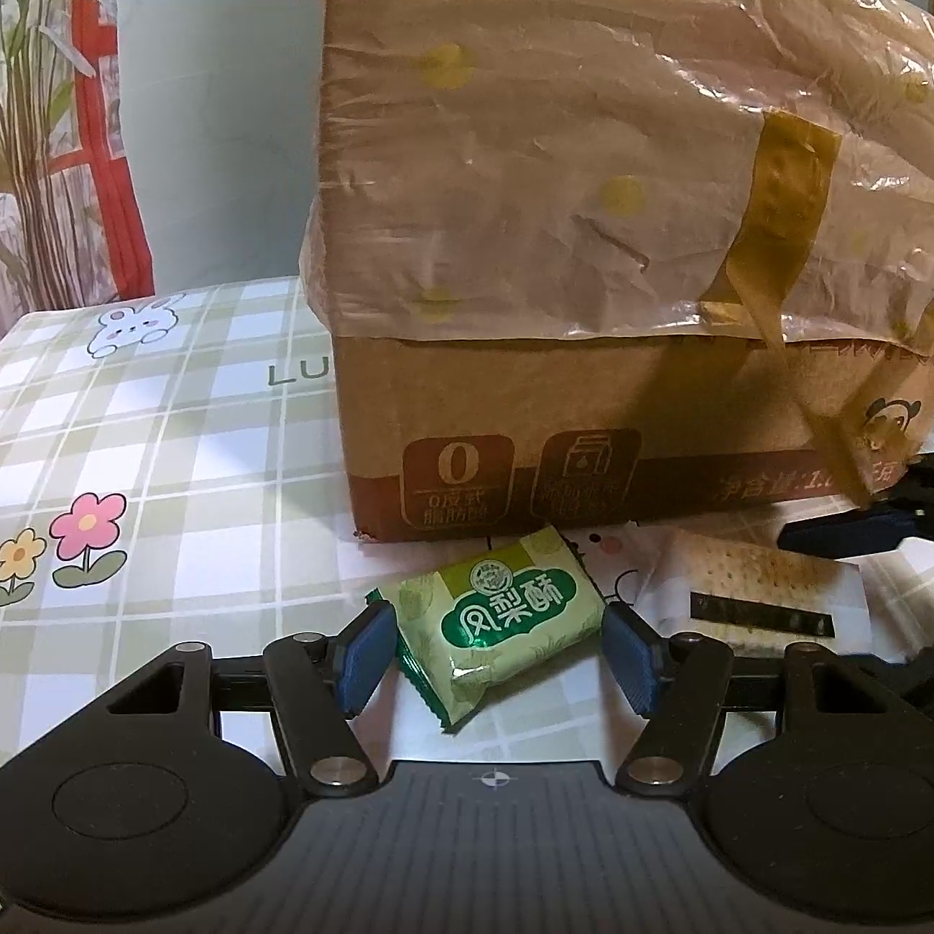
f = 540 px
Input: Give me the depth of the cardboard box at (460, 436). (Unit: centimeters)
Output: Approximately 16.1 centimeters
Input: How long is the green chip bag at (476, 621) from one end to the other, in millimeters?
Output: Approximately 67 millimeters
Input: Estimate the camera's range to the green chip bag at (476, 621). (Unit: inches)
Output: Approximately 6.2 inches
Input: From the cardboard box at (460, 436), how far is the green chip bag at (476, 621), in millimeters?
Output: Approximately 56 millimeters
